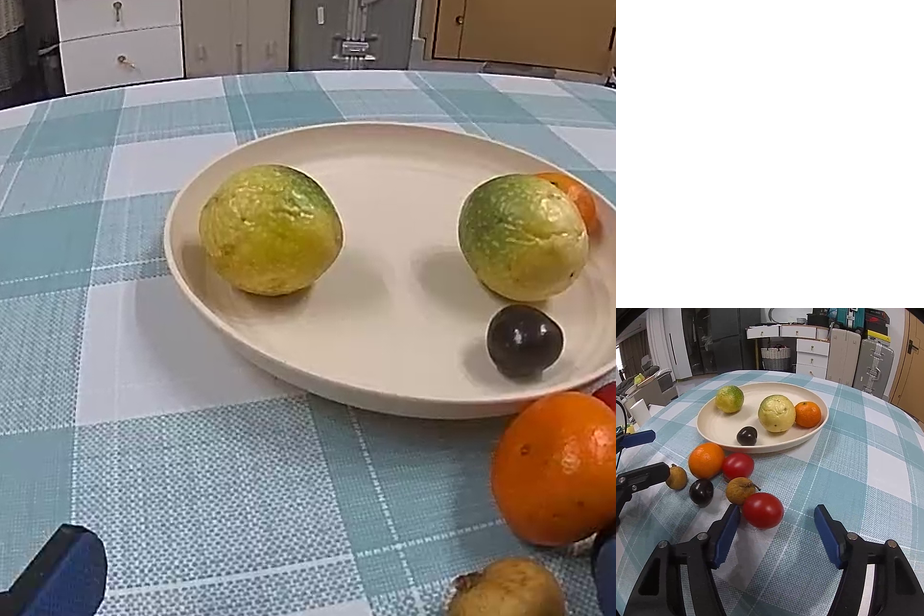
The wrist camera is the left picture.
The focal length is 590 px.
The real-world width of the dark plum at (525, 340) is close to 2.9 cm.
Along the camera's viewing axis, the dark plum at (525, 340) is 21.9 cm out.
